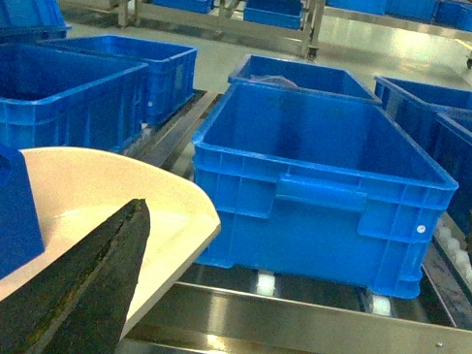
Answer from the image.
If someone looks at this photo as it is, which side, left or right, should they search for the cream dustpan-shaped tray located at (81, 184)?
left

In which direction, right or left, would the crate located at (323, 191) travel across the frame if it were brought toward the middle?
left

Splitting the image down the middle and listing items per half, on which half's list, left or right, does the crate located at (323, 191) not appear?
left

